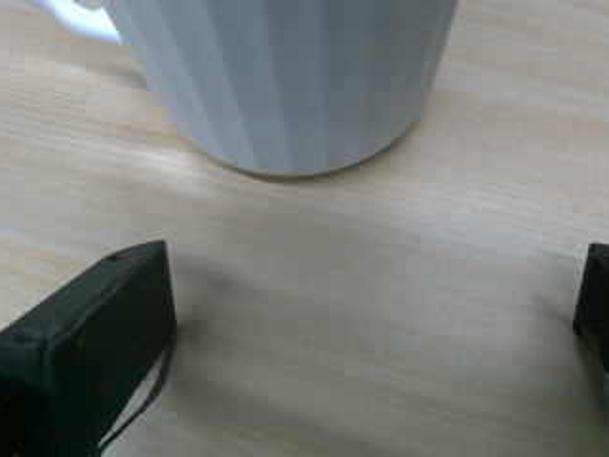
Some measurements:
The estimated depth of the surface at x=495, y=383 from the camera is 89 mm.
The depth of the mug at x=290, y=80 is 78 mm.
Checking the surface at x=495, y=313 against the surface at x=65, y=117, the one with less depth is the surface at x=495, y=313.
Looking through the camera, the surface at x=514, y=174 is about 112 mm away.
